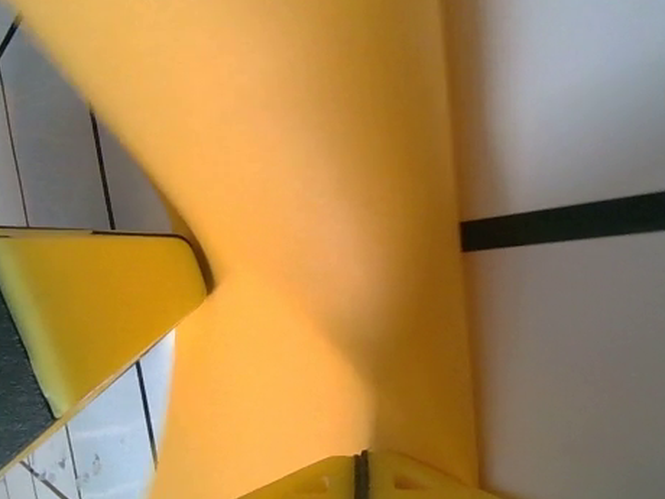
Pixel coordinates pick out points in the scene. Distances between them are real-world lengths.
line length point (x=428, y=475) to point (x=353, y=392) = 2.1cm
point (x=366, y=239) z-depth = 8.6cm
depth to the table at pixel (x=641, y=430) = 6.0cm
